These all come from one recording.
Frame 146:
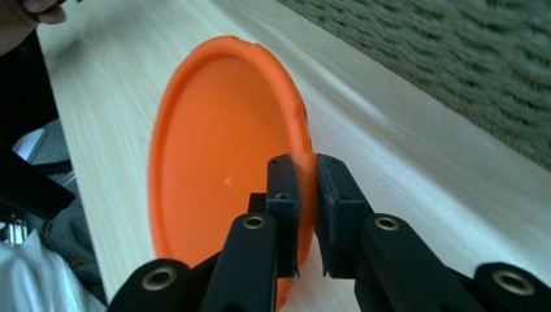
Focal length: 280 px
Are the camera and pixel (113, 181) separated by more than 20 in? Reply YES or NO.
NO.

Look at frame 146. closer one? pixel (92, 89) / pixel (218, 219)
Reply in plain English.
The nearer one is pixel (218, 219).

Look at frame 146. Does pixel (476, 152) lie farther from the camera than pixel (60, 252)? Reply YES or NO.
NO.

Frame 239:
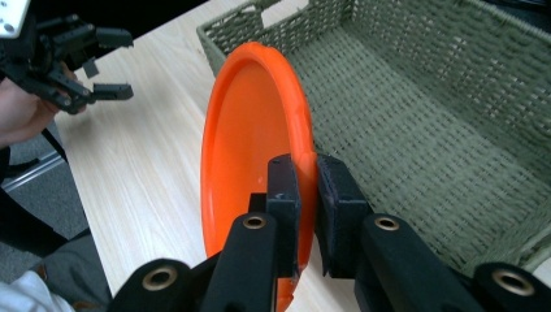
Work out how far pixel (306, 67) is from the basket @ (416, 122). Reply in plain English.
About 7.2 in apart.

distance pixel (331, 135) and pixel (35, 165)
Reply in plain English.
56.5 in or so.

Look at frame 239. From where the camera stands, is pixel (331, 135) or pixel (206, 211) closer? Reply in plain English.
Pixel (206, 211) is closest.

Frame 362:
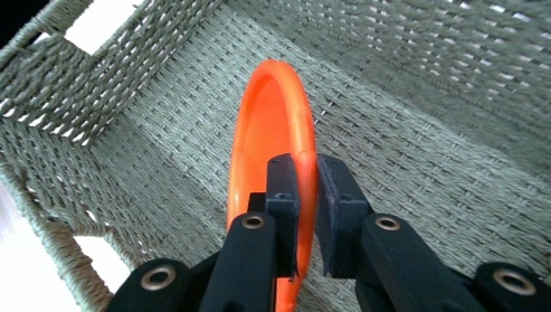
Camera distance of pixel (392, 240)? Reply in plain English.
The depth is 2.4 in.

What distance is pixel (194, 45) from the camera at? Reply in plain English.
Roughly 12.5 in.

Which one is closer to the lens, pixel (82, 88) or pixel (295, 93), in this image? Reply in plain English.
Pixel (295, 93) sits closer.

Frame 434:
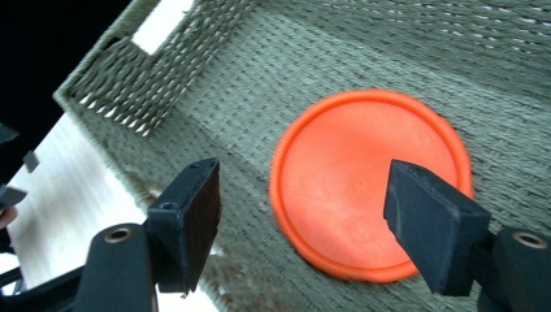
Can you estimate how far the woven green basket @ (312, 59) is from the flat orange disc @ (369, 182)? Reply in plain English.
Somewhere around 6.0 in.

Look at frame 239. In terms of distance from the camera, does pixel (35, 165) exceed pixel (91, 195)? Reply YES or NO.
YES.

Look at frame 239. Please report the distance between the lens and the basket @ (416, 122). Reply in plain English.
14.8 in from the camera.

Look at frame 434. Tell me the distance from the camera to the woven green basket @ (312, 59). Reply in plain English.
About 12.0 in.

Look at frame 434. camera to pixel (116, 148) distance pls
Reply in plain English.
It's about 9.3 in away.

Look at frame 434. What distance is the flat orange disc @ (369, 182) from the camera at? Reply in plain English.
Roughly 8.8 in from the viewpoint.

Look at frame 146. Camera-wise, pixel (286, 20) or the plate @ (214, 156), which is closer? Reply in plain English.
The plate @ (214, 156), I think.

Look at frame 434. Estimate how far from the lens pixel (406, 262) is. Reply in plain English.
It's about 7.6 in away.

